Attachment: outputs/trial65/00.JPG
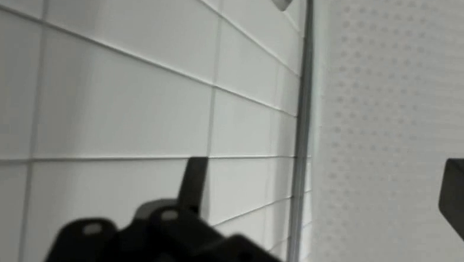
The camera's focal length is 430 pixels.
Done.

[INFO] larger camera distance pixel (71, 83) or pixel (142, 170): Pixel (142, 170).
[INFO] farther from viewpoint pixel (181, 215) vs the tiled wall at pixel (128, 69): The tiled wall at pixel (128, 69).
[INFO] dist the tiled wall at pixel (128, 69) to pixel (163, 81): 5.1 cm.
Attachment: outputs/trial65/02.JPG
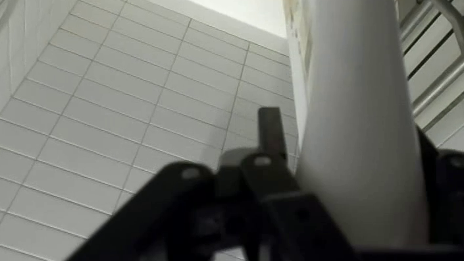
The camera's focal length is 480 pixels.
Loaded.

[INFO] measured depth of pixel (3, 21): 102.9 cm.
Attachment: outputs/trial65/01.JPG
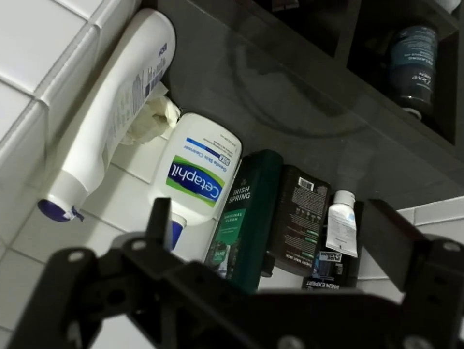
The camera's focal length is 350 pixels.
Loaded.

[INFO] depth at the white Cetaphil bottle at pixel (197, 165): 44.3 cm.
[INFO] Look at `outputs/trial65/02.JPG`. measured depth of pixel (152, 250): 9.6 cm.
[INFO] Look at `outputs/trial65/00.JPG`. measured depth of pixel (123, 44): 32.6 cm.
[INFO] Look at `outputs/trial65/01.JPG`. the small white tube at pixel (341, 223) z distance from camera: 50.8 cm.
